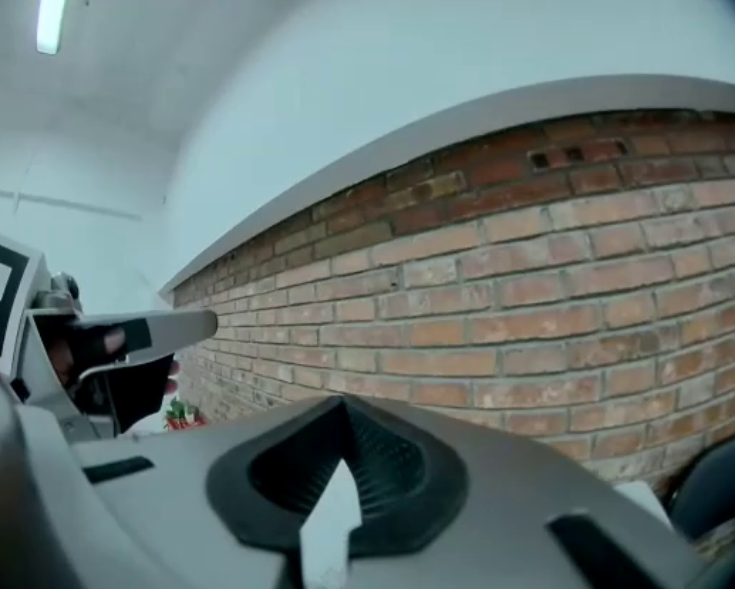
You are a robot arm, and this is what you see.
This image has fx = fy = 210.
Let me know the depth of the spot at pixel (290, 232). I'd estimate 63.2 centimeters.
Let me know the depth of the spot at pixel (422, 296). I'd estimate 42.2 centimeters.
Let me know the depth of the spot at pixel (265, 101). I'd estimate 55.7 centimeters.
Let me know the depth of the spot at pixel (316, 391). I'd estimate 54.4 centimeters.
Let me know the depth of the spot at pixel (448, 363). I'd estimate 38.8 centimeters.
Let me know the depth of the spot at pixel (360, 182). I'd estimate 50.5 centimeters.
